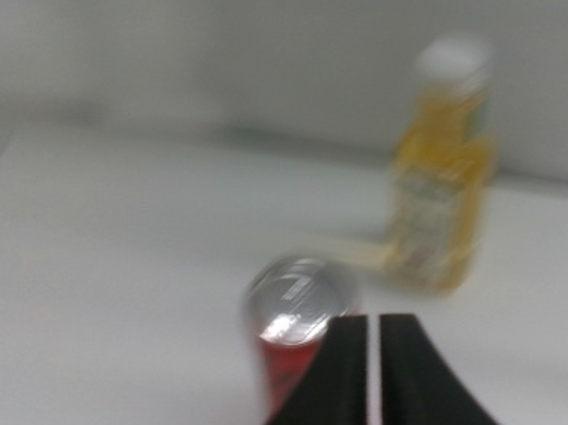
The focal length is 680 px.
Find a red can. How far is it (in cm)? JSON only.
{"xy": [303, 291], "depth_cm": 35.6}
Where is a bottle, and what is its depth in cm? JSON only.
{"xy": [443, 163], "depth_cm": 44.0}
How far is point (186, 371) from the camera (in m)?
0.47
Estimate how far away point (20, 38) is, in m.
0.65
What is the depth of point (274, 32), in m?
0.59
